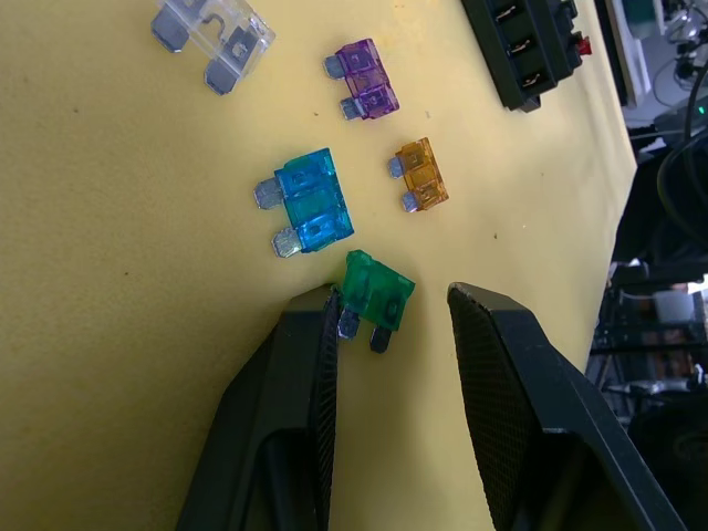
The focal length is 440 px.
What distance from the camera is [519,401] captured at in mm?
61

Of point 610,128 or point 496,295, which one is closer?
point 496,295

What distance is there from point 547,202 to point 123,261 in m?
0.201

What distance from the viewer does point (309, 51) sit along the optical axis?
0.336ft

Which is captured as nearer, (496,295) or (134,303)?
(134,303)

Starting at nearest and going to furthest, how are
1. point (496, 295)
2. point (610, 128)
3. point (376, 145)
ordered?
1. point (496, 295)
2. point (376, 145)
3. point (610, 128)

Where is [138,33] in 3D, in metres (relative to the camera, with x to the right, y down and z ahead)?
(-0.037, -0.039, 0.072)

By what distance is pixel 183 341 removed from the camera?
0.071m

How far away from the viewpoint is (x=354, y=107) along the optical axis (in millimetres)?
109

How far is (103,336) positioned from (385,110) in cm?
8.6

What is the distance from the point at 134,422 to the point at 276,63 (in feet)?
0.247

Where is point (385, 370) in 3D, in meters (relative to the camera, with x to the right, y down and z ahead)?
(0.007, 0.025, 0.102)

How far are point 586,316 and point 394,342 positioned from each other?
0.596 ft

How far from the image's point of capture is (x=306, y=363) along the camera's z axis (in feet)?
0.223

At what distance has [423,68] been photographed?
5.65 inches

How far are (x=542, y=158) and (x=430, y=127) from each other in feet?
0.359

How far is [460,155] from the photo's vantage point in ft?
0.500

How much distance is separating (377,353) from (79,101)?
0.247ft

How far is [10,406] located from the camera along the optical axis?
5.4cm

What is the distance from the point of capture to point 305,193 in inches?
3.51

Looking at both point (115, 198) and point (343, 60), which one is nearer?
point (115, 198)

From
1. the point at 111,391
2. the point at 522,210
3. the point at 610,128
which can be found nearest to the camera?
the point at 111,391

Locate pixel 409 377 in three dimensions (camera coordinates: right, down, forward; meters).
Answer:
(0.014, 0.028, 0.108)
